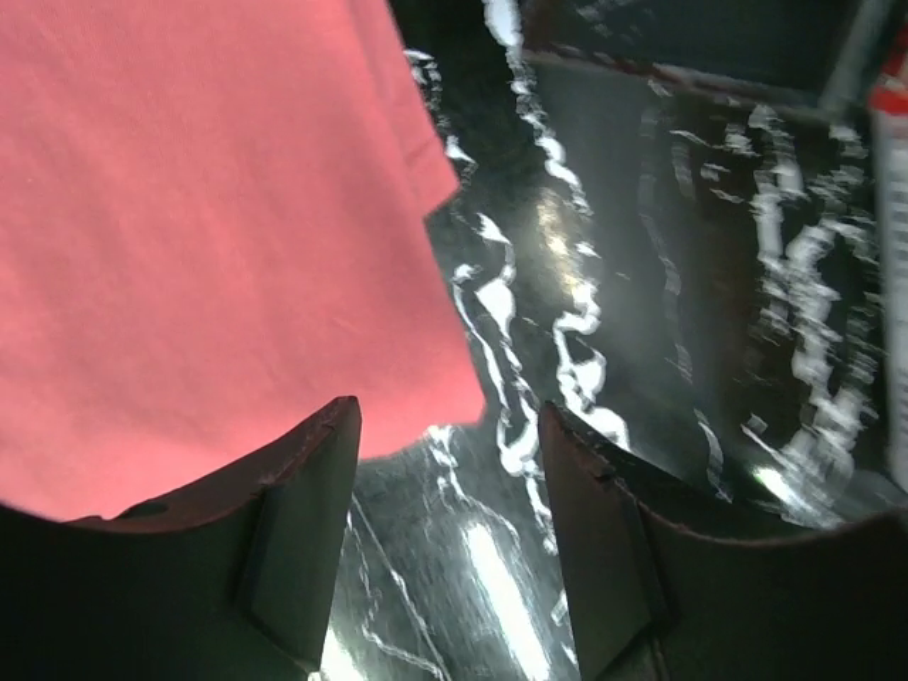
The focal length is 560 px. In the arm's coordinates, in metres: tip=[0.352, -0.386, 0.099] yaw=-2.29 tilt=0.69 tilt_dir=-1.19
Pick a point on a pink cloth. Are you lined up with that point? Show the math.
Pink cloth: at (224, 170)
Going straight down, the gripper lands at: (411, 376)
Offset right in the image ≈ -0.052 m
Offset up in the image ≈ 0.064 m
Image right, in the arm's axes = (cos(yaw), sin(yaw)) = (cos(-2.29), sin(-2.29)) = (-0.659, -0.752)
Image up, in the arm's axes = (-sin(yaw), cos(yaw)) = (0.752, -0.659)
Move = offset right × image right + offset up × image up = -0.052 × (-0.659, -0.752) + 0.064 × (0.752, -0.659) = (0.082, -0.003) m
Goal = tip + move = (0.352, -0.386) + (0.082, -0.003) = (0.434, -0.389) m
Length of the move = √(0.082² + (-0.003)²) = 0.082 m
Lined up (within 0.02 m)? 0.082 ≥ 0.02, so no
